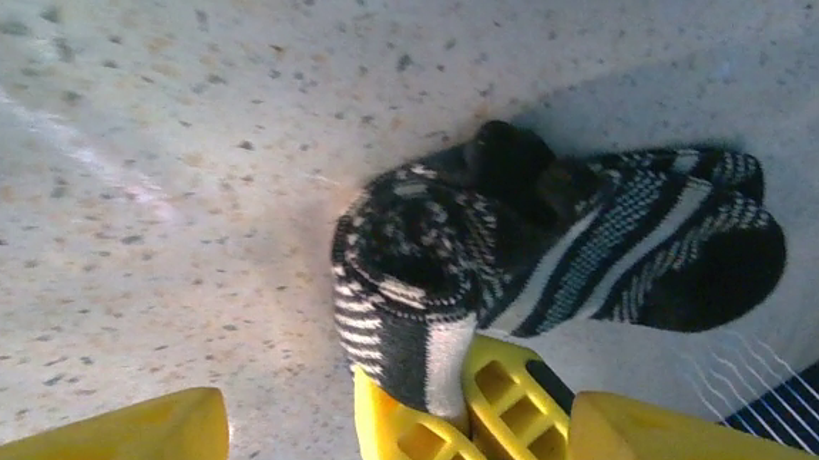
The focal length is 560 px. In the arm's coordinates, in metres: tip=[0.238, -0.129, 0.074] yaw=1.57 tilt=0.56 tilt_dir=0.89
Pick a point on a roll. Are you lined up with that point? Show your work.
Roll: at (410, 259)
Going straight down, the gripper lands at: (279, 180)
Error right in the picture ≈ 0.021 m
Error up in the picture ≈ -0.009 m
Picture right, in the arm's axes = (cos(yaw), sin(yaw)) = (cos(1.57), sin(1.57)) = (0.001, 1.000)
Picture up, in the arm's axes = (-sin(yaw), cos(yaw)) = (-1.000, 0.001)
Move = error right × picture right + error up × picture up = 0.021 × (0.001, 1.000) + (-0.009) × (-1.000, 0.001) = (0.009, 0.021) m
Goal = tip + move = (0.238, -0.129) + (0.009, 0.021) = (0.247, -0.108) m
Distance to move = √(0.009² + 0.021²) = 0.023 m
Lined up (within 0.02 m)? 0.023 ≥ 0.02, so no
